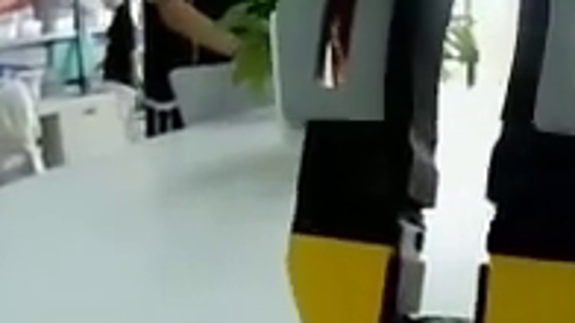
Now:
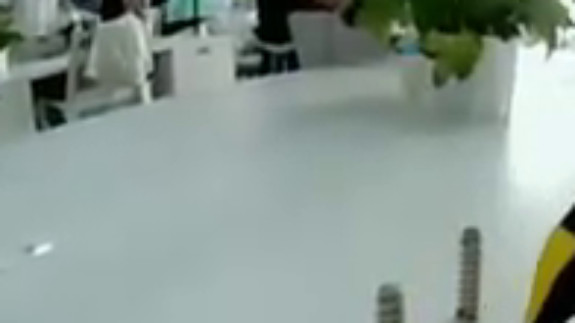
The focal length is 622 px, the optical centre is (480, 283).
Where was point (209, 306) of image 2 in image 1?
out of view
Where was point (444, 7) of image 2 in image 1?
hidden
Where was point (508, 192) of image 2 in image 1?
hidden
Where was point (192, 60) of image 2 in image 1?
[79, 122]
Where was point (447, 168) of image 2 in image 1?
hidden
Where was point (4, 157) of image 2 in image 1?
out of view
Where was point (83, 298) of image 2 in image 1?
out of view
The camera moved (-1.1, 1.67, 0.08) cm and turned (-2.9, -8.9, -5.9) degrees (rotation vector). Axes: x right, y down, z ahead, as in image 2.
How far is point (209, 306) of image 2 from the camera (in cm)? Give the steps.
Same point in image 1: out of view, so can't triangulate
Depth ~ 38.8 cm
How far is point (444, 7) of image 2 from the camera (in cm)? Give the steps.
Same point in image 1: hidden, so can't triangulate
Depth ~ 80.3 cm
